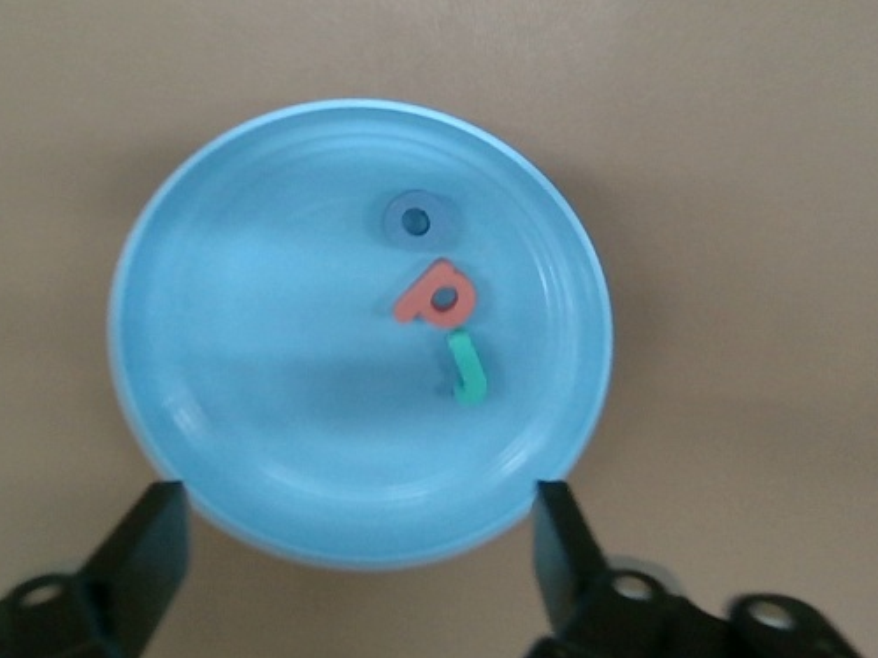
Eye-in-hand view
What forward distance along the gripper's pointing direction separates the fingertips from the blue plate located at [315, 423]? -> roughly 12.8 centimeters
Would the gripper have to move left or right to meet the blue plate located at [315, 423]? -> left
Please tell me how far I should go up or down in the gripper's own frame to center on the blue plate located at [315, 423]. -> down by 2.6 centimeters
